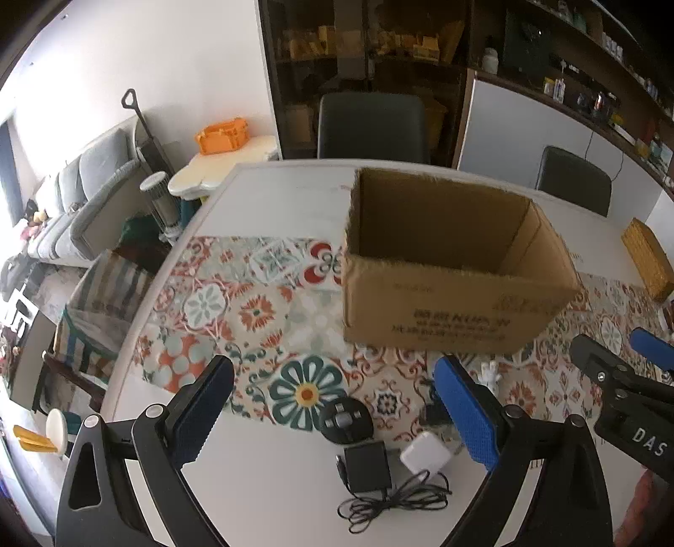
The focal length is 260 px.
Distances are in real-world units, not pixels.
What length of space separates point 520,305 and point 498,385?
0.444ft

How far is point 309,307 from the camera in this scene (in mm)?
349

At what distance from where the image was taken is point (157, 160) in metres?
1.309

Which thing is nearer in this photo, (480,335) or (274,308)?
(480,335)

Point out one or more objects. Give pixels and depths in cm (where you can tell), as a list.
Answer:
- loose cord [392,499]
- black adapter [367,466]: 20.4 cm

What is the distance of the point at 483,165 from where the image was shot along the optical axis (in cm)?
89.9

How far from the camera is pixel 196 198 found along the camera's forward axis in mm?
1216

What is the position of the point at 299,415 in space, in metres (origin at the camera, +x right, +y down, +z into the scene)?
(-0.039, 0.146, 0.263)

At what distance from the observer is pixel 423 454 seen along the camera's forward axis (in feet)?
0.673

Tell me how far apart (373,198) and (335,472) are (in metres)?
0.315

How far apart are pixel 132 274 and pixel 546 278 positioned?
2.235ft

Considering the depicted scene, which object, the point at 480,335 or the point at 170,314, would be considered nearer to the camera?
the point at 480,335

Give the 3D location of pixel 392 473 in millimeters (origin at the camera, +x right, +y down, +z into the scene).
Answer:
(62, 200, 218)

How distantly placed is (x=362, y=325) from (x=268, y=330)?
0.134m

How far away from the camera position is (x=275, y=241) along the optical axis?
0.430m

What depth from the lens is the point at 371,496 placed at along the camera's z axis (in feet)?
0.669

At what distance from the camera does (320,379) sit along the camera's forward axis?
0.948 ft
